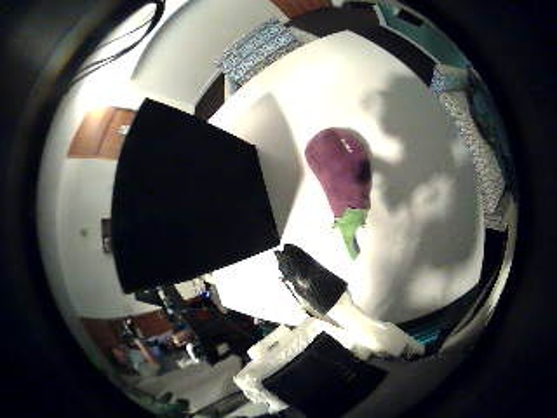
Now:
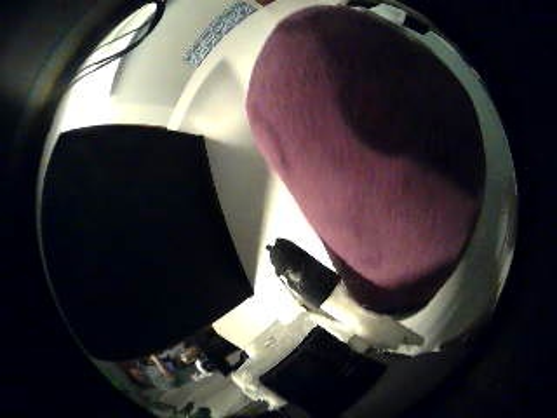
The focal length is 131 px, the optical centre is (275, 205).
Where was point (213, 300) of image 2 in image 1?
[262, 236]
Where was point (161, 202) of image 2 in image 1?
[242, 178]
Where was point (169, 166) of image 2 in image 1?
[243, 160]
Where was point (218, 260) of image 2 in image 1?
[265, 216]
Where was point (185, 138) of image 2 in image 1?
[247, 145]
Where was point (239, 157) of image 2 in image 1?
[284, 163]
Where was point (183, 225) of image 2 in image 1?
[251, 192]
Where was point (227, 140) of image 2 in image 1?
[276, 152]
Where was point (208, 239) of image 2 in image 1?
[261, 203]
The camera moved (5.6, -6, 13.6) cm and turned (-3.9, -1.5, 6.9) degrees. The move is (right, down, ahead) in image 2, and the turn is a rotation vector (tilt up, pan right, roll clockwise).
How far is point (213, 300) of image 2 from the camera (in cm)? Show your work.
Same point in image 1: (262, 236)
Lens distortion: too large to triangulate
Depth ≈ 11.5 cm
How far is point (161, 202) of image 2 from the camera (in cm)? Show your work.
Same point in image 1: (242, 178)
Lens distortion: too large to triangulate
Depth ≈ 11.2 cm
